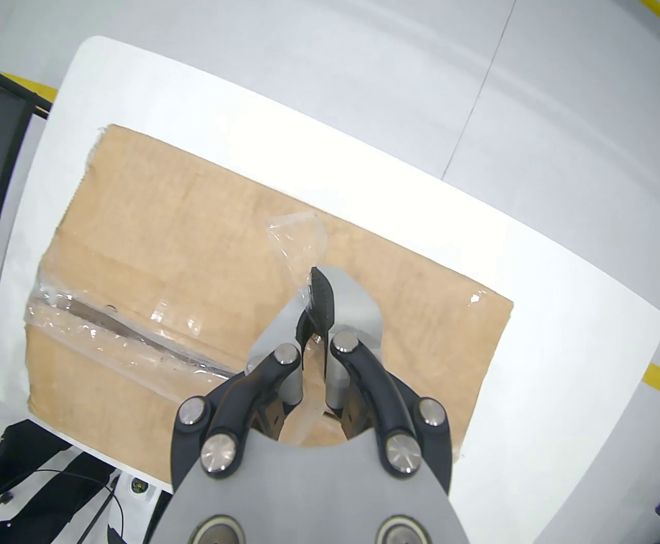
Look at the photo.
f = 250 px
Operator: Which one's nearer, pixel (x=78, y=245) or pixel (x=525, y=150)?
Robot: Pixel (x=78, y=245).
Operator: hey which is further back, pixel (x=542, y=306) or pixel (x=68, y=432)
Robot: Pixel (x=542, y=306).
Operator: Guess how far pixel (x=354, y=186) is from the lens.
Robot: About 32.8 cm.
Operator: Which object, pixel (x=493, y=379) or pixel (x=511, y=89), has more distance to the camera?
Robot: Pixel (x=511, y=89).
